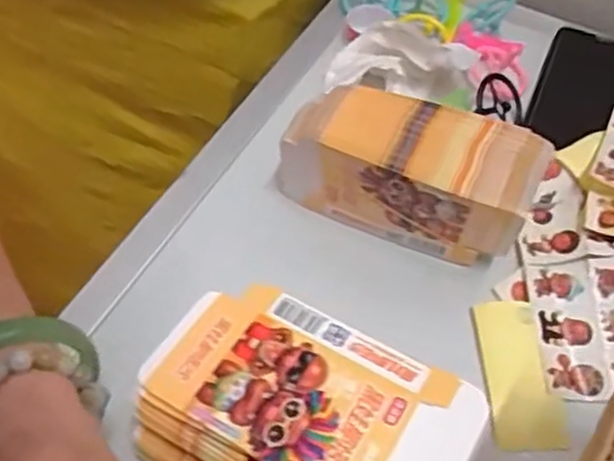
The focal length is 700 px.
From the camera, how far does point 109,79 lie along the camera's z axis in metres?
0.71

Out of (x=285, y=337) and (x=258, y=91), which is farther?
(x=258, y=91)

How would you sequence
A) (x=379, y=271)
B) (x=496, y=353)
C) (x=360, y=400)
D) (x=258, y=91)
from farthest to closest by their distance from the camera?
1. (x=258, y=91)
2. (x=379, y=271)
3. (x=496, y=353)
4. (x=360, y=400)

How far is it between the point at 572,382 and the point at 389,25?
0.28 m

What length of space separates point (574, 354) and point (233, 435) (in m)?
0.22

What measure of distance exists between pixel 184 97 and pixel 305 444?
446 mm

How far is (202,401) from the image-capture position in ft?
1.04

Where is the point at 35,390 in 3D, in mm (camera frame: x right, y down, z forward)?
(-105, 61, 267)

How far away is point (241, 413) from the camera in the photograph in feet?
1.03

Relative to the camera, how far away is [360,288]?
1.533ft

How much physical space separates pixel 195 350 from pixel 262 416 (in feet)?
0.15

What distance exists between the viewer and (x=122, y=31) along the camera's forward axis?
66.8 cm

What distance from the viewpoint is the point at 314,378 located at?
0.33 meters

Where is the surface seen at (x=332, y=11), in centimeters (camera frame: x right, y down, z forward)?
(2.1, -17.9, 58.6)

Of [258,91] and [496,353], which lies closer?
[496,353]

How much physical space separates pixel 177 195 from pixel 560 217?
10.06 inches

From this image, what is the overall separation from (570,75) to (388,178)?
0.885ft

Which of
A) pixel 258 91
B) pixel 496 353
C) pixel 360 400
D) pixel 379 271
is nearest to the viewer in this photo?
pixel 360 400

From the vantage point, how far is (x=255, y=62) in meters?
0.61

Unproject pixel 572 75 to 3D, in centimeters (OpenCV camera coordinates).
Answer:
(21.6, -12.6, 58.0)

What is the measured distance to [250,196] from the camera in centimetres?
48.3

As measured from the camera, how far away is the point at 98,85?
0.73 m

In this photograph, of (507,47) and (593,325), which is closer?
(593,325)
